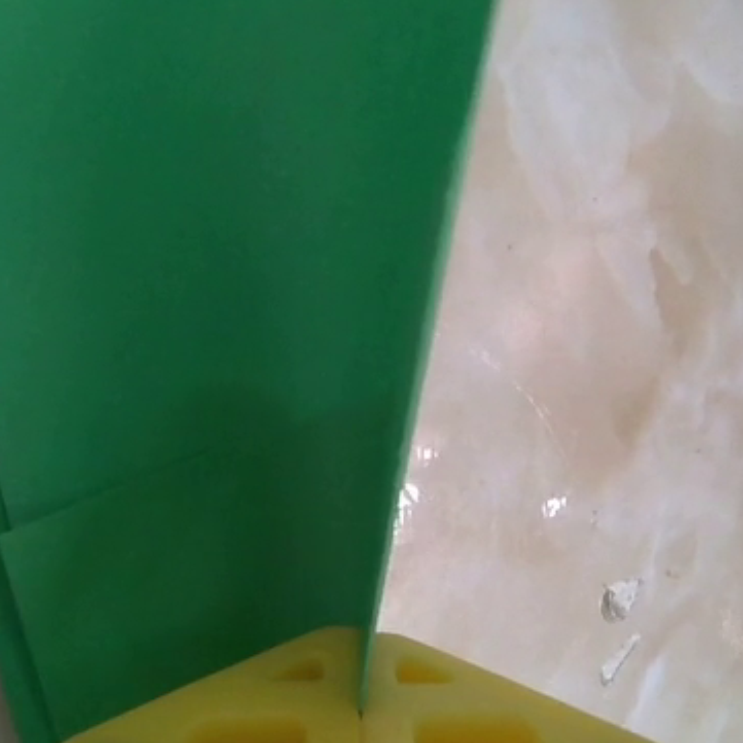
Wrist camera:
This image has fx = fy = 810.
Project the fingertip-to-paper plane near 184,291 vector onto the approach axis: how long is it? Use millimeters. Still 24 millimeters.
How far to the side of the end effector does the paper plane near 184,291 lie? Use millimeters. 22 millimeters to the left to line up with the paper plane near 184,291.
